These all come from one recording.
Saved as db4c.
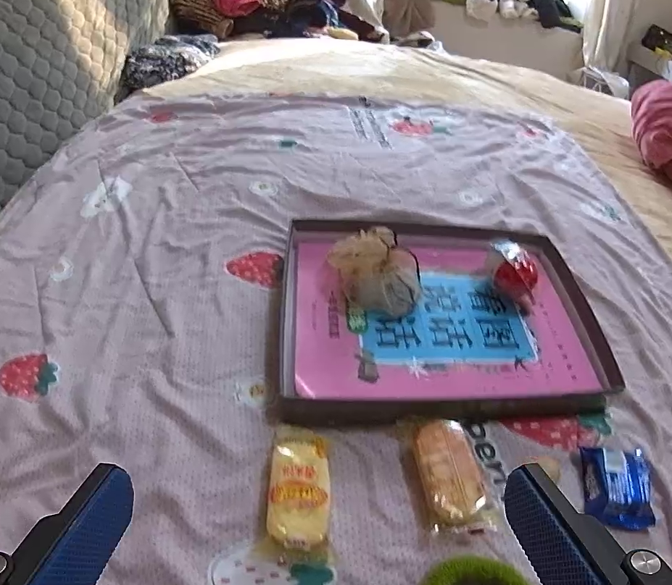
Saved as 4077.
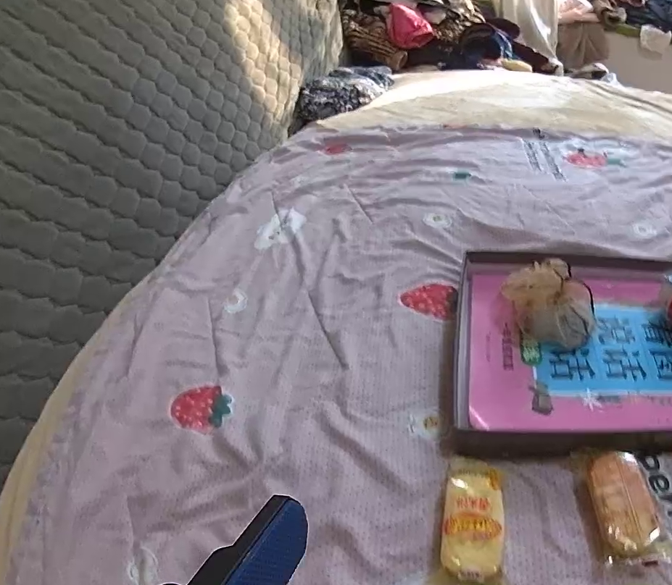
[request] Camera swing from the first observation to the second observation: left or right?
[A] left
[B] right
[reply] A
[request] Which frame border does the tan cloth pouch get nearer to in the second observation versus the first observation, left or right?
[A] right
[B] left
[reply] A
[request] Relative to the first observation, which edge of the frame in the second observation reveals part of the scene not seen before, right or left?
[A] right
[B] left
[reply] B
